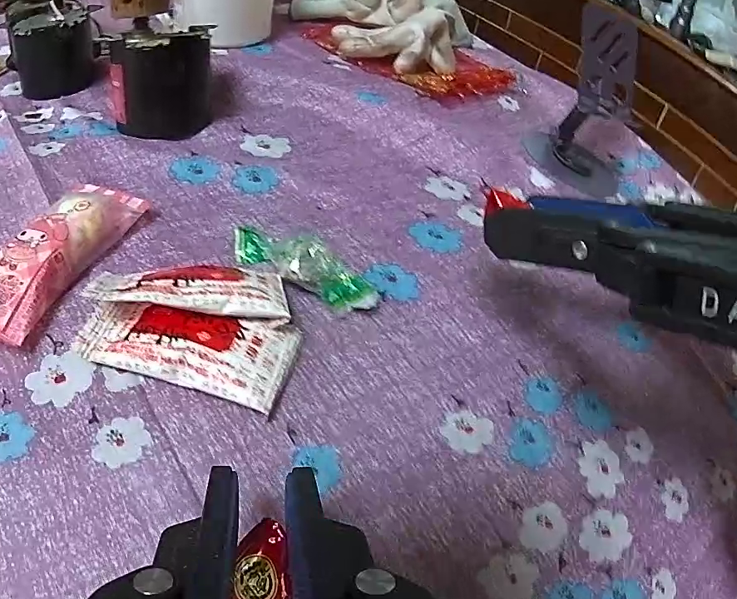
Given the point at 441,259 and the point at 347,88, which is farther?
the point at 347,88

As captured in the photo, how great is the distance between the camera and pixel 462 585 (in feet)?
0.46

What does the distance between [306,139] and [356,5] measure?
0.749ft

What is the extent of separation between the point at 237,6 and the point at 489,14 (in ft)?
2.90

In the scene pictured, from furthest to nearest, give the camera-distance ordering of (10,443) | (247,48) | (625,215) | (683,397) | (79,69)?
(247,48) > (79,69) > (683,397) > (625,215) > (10,443)

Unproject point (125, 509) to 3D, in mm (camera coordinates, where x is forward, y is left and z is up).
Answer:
(130, 70, -62)

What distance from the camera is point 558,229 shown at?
156 millimetres

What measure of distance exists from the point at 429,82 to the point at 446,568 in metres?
0.32

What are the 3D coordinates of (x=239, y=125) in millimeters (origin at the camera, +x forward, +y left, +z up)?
(282, 71, 104)

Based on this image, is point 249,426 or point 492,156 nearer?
point 249,426

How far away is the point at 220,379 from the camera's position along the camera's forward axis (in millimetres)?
158

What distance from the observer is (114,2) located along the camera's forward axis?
0.22 meters

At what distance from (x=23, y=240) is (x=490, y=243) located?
0.583ft

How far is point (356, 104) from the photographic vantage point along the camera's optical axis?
1.006ft

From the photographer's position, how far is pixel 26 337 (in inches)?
5.97

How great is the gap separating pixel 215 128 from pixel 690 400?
298 mm

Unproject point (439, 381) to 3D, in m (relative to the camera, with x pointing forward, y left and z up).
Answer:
(0.193, -0.028, -0.031)

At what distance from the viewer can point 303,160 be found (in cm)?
27.4

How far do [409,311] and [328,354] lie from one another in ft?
0.14

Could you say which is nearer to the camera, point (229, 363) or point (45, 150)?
point (229, 363)

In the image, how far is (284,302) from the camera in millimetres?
179

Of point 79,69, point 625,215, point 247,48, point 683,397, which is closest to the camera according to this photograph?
point 625,215

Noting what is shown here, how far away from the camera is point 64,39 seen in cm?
26.3
